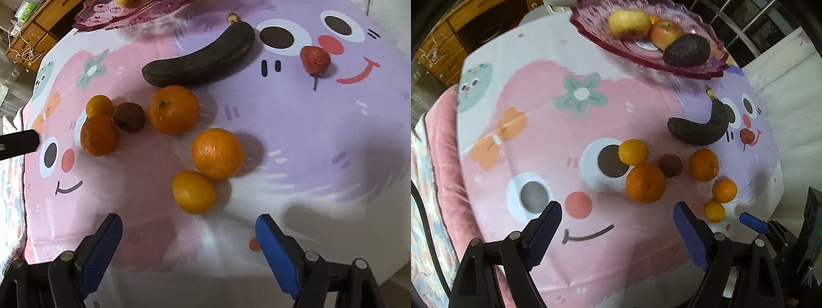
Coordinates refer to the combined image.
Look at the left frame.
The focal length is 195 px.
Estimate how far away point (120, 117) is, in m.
0.181
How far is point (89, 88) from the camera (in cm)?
25.0
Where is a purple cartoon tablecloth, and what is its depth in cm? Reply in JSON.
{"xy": [347, 151], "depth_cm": 12.7}
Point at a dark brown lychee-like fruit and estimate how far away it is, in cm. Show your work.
Pixel: (129, 117)
Opposite edges: (124, 130), (135, 103)
Size in the image = √((135 - 124)² + (130 - 103)²) = 29 px
Physical size ≈ 2.9 cm
Depth = focal length × physical size / size in the image = 195 × 2.9 / 29 = 19.5 cm
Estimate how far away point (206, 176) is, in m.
0.149
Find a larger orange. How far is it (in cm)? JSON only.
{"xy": [217, 153], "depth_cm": 13.2}
